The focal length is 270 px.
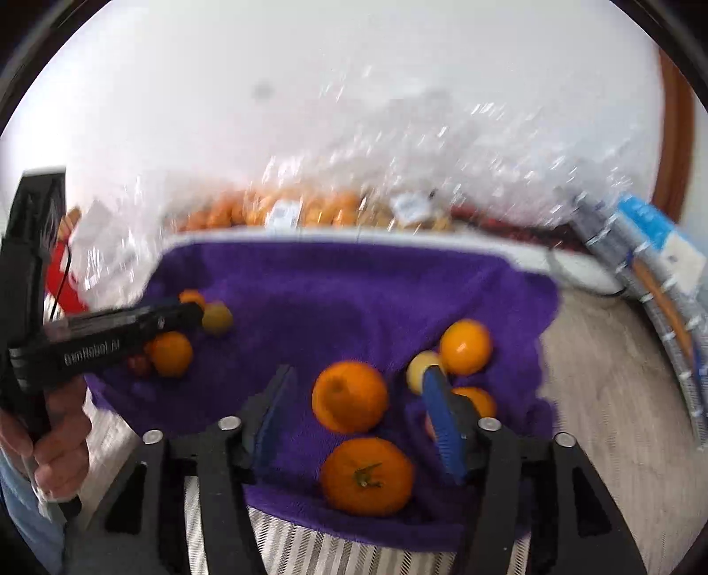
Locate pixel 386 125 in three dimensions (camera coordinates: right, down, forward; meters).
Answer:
(0.036, -0.228, 0.302)

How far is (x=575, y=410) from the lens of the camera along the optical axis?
132mm

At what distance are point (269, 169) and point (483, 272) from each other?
1.069ft

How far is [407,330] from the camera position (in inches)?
7.55

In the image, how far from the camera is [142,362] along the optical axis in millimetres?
175

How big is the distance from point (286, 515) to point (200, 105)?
536 millimetres

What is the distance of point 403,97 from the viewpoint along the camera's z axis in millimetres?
286

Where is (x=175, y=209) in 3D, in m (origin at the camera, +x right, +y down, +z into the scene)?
(-0.253, -0.125, 0.297)

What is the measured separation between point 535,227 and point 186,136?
558mm

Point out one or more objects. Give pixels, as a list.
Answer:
- yellow fruit (420,369)

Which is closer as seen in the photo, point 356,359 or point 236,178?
point 356,359

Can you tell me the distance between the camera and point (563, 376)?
15.3 centimetres

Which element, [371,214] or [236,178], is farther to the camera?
[236,178]

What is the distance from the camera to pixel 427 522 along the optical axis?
92 mm

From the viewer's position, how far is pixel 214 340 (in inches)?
8.08

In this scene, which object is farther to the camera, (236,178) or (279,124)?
(236,178)

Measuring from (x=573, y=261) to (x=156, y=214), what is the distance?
48.8cm

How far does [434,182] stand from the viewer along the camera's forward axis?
0.272 meters
